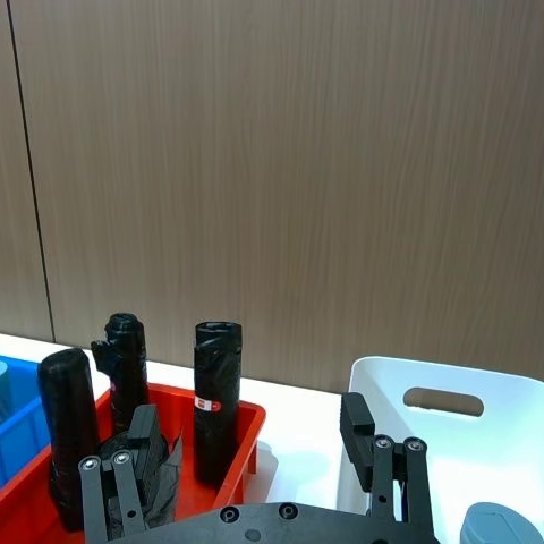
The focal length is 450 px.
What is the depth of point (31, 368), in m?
0.53
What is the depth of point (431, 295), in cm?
53.9
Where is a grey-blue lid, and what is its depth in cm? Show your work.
Position in the image: (489, 524)
Opposite edges: (464, 523), (530, 523)
Size in pixels = 530 - 464 = 66 px
Physical size ≈ 4.7 cm
Depth = focal length * physical size / size in pixels = 450 * 4.7 / 66 = 32.0 cm
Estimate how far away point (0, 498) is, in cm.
34.4
